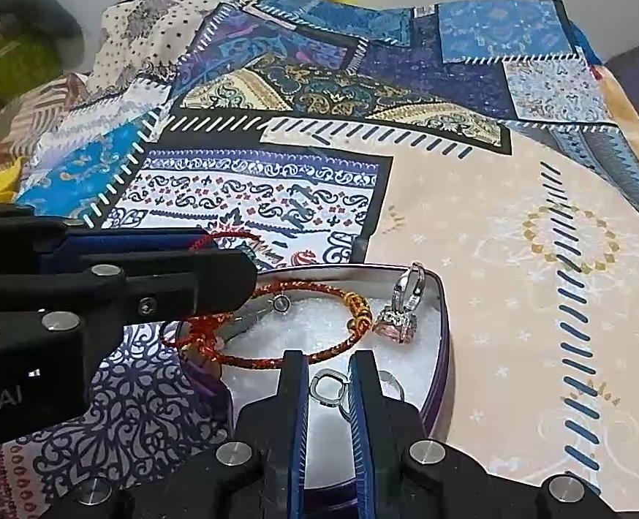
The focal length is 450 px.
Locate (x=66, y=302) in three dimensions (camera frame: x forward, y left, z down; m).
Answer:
(0.079, 0.050, 0.009)

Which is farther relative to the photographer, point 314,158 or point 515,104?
point 515,104

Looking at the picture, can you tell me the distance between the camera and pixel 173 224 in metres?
0.262

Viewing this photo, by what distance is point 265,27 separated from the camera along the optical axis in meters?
0.559

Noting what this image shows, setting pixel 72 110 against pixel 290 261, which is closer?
pixel 290 261

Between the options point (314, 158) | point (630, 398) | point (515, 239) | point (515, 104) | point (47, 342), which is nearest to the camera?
point (47, 342)

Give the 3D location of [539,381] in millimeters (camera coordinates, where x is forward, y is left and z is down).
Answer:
(155, -85, 47)

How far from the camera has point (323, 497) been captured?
110mm

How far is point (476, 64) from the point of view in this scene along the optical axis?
1.793 feet

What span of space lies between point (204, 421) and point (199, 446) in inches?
0.45

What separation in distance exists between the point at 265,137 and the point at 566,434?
0.797 feet

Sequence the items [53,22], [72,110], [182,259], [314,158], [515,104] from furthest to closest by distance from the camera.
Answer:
[53,22], [72,110], [515,104], [314,158], [182,259]

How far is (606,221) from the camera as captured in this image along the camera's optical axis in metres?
0.216

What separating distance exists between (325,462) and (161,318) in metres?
0.060

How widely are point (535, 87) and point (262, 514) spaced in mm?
573

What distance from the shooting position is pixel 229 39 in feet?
1.725

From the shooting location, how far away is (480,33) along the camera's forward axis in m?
0.567

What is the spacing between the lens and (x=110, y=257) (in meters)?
0.105

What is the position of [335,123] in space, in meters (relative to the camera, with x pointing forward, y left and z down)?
(0.288, -0.010, -0.090)

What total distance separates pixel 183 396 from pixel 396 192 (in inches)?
6.22

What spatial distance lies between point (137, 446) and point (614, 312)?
0.214 m

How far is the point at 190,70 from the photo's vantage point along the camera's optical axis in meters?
0.470

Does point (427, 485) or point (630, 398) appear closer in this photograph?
point (427, 485)
